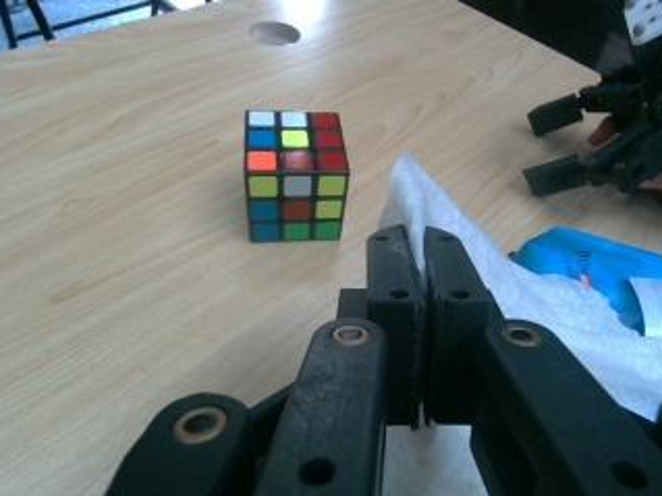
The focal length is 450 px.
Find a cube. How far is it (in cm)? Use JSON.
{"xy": [295, 169], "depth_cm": 23.8}
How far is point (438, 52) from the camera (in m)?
0.46
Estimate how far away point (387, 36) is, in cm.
46.9
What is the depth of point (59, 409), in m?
0.20
